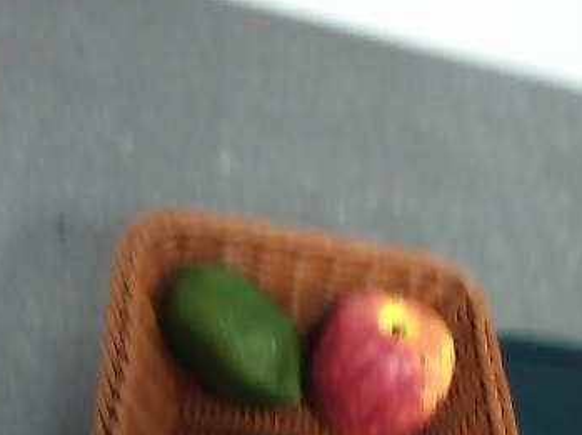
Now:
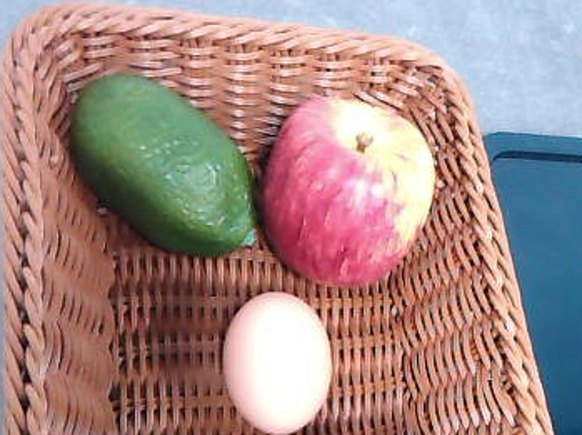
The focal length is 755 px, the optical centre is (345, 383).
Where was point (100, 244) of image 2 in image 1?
[170, 392]
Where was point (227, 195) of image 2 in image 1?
[282, 362]
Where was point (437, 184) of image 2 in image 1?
[457, 367]
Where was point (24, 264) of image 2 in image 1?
[115, 397]
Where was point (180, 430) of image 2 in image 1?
out of view
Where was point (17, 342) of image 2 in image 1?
out of view
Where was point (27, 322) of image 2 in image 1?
out of view
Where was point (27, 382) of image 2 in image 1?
out of view
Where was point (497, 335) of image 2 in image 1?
out of view
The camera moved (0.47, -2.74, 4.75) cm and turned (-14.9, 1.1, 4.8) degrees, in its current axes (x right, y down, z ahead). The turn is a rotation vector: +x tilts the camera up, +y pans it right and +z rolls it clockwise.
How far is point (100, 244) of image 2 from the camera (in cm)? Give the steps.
Same point in image 1: (170, 392)
Lens distortion: small
With the camera's turn undone = (170, 392) rotated by (14.9, -1.1, -4.8) degrees = (142, 208)
Disparity in x = 142 - 100 = 42 px
Pixels from centre = 142 - 345 = -203 px
Depth = (focal length * move right - pixels from centre * move ahead) / disparity = (755 * 0.47 - (-203) * 4.75) / 42 = (354.85 - (-964.25)) / 42 = 1319.1 / 42 = 31.4 cm
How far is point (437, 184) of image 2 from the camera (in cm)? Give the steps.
Same point in image 1: (457, 367)
Lens distortion: small
With the camera's turn undone = (457, 367) rotated by (14.9, -1.1, -4.8) degrees = (436, 156)
Disparity in y = 156 - 184 = -28 px
Pixels from centre = 156 - 383 = -227 px
Depth = (focal length * move down - pixels from centre * move ahead) / disparity = (755 * (-2.74) - (-227) * 4.75) / (-28) = (-2068.7 - (-1078.25)) / (-28) = -990.45 / (-28) = 35.4 cm
